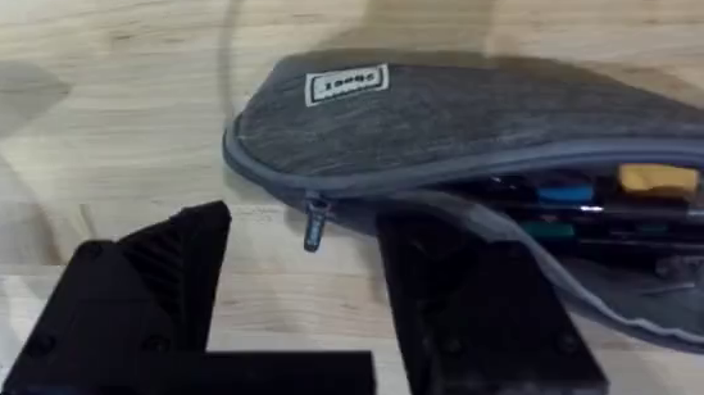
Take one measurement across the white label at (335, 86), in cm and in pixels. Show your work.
Real size ~ 3.7 cm
Opposite edges: (305, 90), (388, 80)
Size in pixels = sqrt((388 - 305)**2 + (90 - 80)**2) = 84 px
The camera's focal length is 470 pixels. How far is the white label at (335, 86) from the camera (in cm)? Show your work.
Distance = focal length * real size / size in pixels = 470 * 3.7 / 84 = 20.7 cm
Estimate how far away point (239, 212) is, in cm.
28.6
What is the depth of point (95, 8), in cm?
25.8
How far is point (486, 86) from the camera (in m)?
0.190
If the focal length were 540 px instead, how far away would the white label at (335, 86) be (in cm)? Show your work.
Distance = focal length * real size / size in pixels = 540 * 3.7 / 84 = 23.8 cm
